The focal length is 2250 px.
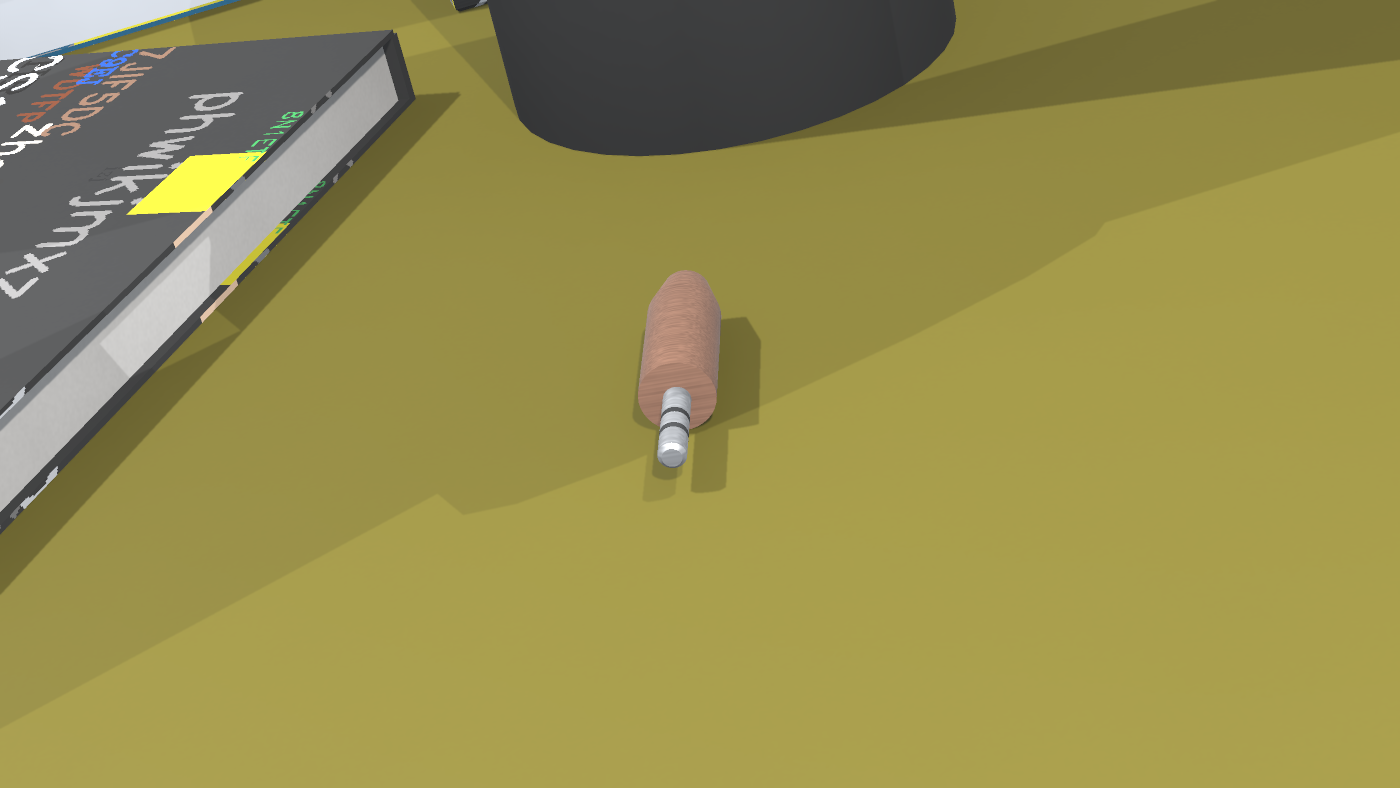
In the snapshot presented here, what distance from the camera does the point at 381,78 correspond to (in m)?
0.388

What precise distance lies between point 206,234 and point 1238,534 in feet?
0.558

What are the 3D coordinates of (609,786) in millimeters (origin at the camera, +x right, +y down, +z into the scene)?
(-9, 39, 222)

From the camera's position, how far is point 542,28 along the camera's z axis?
350mm

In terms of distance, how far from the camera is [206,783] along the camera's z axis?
0.773 feet

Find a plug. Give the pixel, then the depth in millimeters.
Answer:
(680, 362), 273 millimeters

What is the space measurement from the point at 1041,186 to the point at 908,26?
5.0 cm

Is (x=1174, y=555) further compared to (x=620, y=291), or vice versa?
(x=620, y=291)

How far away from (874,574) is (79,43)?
27.5 cm

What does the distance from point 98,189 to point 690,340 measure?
120 mm

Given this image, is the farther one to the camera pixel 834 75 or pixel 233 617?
pixel 834 75

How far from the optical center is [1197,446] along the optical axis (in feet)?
0.826

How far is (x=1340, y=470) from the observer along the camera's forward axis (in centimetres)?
24.2

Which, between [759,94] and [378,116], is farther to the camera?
[378,116]

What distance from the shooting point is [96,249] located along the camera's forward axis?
0.330 m

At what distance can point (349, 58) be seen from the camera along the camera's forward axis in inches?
14.93

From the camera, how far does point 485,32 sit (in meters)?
0.417

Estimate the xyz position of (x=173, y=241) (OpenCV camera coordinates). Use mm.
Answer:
(-76, -22, 327)
